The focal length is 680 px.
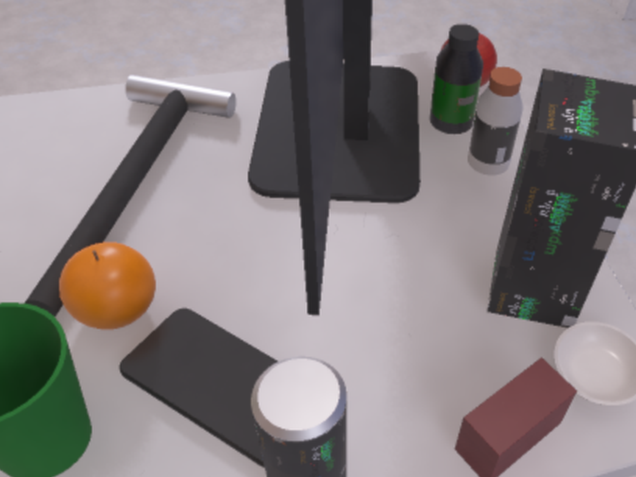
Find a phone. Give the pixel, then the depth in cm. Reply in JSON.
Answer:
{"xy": [201, 376], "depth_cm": 54.2}

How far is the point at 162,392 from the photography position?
1.753ft

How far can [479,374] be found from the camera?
21.24 inches

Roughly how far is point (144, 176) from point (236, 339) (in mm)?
212

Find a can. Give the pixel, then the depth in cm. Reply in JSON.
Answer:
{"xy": [303, 435], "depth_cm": 37.2}

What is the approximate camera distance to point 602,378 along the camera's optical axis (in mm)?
527

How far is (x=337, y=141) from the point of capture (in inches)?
28.33

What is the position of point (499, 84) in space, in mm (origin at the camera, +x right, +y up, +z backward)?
(169, 143, -624)

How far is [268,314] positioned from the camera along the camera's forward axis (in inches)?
23.16

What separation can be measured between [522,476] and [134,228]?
403 mm

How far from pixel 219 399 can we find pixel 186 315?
0.278 ft

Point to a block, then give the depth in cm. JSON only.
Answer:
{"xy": [513, 420], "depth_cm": 45.6}

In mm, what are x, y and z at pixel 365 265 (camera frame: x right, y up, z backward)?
(44, -25, -620)

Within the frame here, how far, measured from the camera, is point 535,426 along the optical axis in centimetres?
45.3

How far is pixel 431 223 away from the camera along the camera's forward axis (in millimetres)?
652

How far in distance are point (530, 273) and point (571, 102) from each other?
14.5 cm

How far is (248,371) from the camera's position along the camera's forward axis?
1.780 ft
